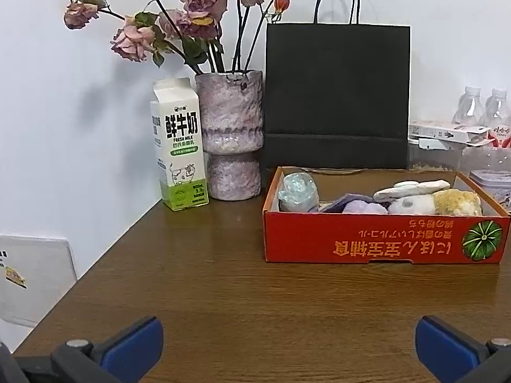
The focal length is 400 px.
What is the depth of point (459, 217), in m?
0.469
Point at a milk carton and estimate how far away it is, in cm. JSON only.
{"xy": [175, 111], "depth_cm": 64.4}
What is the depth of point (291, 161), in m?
0.708
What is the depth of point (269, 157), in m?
0.709
